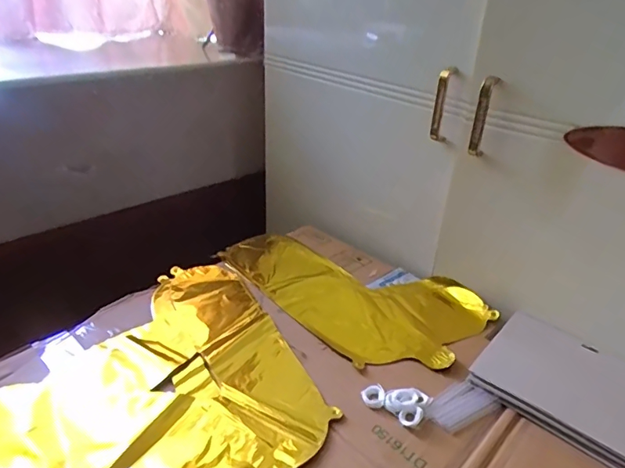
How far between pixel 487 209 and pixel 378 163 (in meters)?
0.561

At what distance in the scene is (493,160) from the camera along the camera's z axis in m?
0.646

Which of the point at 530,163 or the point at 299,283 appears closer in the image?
the point at 530,163

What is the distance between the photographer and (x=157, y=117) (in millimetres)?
967

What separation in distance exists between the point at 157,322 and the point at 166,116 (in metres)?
0.524

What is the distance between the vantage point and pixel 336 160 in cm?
121.6

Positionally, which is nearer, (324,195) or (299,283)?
(299,283)

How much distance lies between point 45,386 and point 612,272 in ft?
2.373

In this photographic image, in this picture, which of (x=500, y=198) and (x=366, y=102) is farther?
(x=366, y=102)

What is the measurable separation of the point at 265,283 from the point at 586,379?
465 mm

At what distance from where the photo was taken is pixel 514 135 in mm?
624

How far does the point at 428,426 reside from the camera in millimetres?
507

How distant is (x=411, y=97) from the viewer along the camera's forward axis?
121.1cm

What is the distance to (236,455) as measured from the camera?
46.1 centimetres

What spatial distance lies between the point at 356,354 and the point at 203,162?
2.494ft

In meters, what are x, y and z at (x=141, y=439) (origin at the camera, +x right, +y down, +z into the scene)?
(-0.175, 0.210, 0.475)

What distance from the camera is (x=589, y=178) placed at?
612mm

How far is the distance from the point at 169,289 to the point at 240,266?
0.423ft

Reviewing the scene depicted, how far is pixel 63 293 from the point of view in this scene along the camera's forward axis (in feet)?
3.400

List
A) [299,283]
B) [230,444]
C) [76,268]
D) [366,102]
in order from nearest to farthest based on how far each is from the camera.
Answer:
[230,444] → [299,283] → [76,268] → [366,102]

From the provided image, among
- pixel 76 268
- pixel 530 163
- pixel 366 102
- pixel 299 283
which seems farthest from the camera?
pixel 366 102

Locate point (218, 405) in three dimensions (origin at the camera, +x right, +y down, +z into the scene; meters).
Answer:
(-0.103, 0.188, 0.511)

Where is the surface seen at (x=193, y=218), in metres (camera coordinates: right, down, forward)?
(-0.300, -0.038, 1.168)
